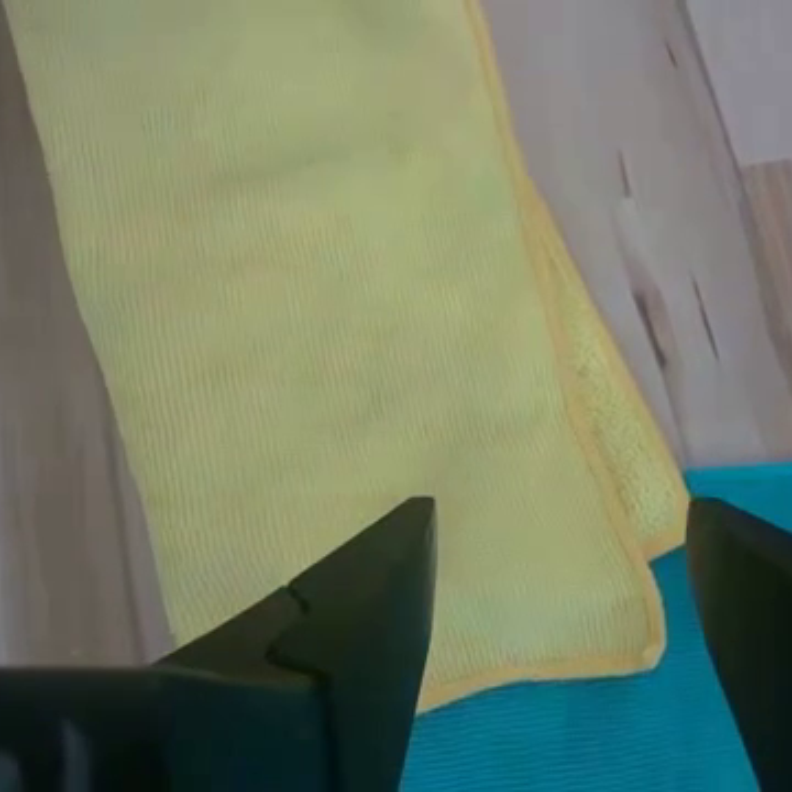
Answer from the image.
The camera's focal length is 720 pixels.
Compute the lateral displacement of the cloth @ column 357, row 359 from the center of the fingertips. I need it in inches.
2.2 in left

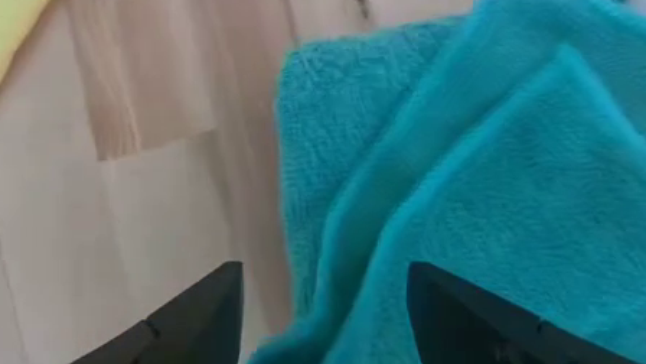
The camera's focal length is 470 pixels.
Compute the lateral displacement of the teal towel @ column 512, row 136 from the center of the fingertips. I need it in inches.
2.1 in right

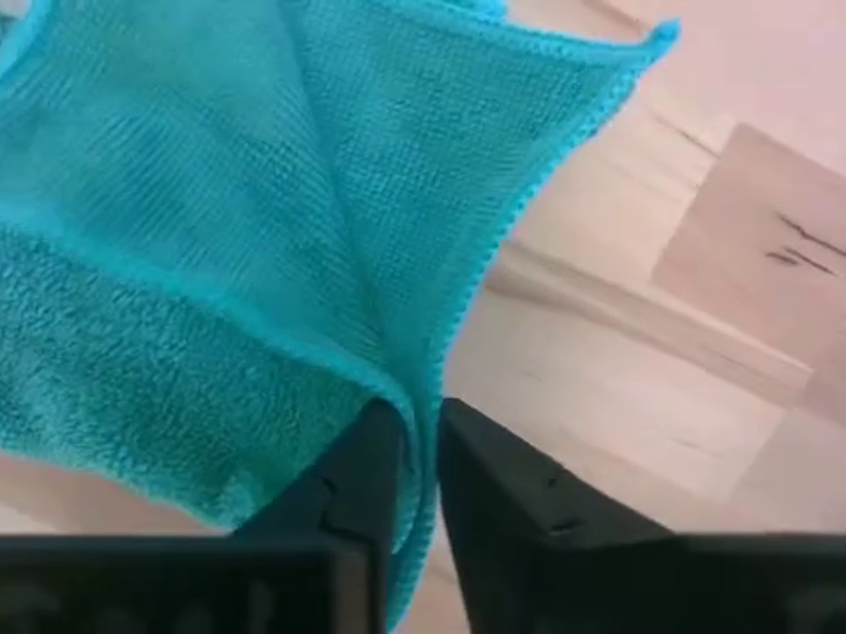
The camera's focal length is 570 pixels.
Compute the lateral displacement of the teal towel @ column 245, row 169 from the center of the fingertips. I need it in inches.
1.4 in left

